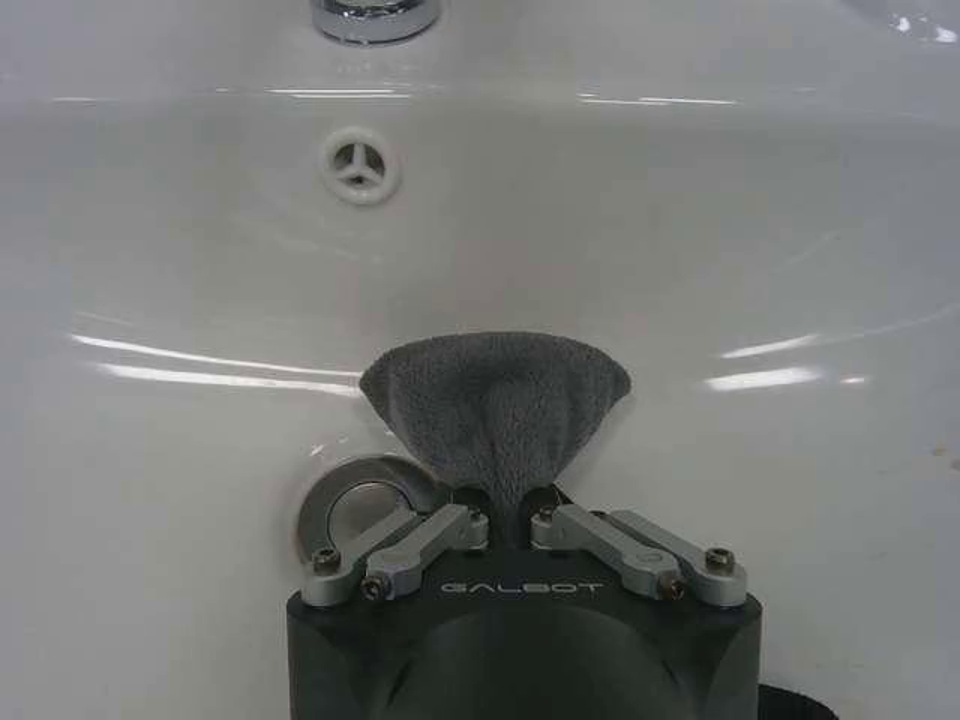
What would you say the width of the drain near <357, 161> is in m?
0.026
